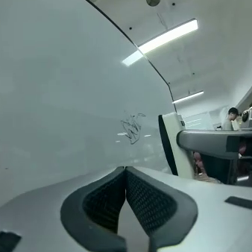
- what depth is the scribble near (133, 127) at
- 0.31 metres
- What distance separates the eraser near (170, 141) from the camera?
- 0.15 metres
- Depth check: is the spot at (204, 71) in front of the spot at (98, 118) from the camera's point of view? Answer yes or no.
- no
- farther from camera: the spot at (145, 156) or the spot at (224, 90)?
- the spot at (224, 90)
- Estimate the camera's range to the spot at (181, 104).
- 5.37 metres
- For the spot at (203, 119) and the spot at (189, 45), which is farther from the camera?
- the spot at (203, 119)
